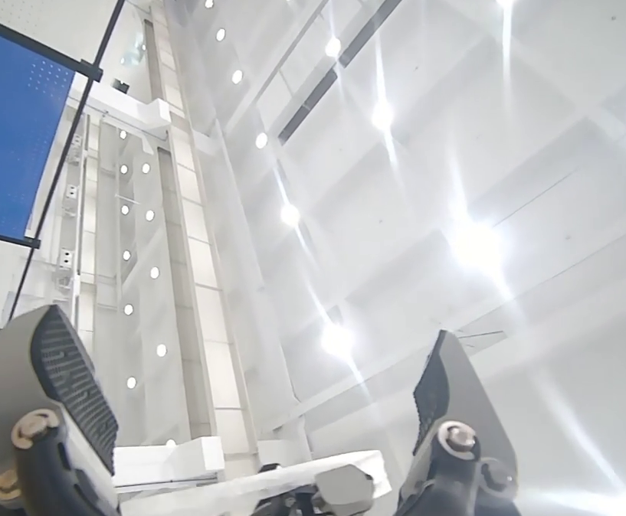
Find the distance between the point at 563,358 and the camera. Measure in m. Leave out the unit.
3.878
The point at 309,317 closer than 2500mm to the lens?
No
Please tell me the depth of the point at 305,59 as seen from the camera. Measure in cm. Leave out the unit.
689.7
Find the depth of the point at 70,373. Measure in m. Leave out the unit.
0.088
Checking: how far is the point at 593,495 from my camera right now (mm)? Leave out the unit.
3426
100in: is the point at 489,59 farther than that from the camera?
Yes
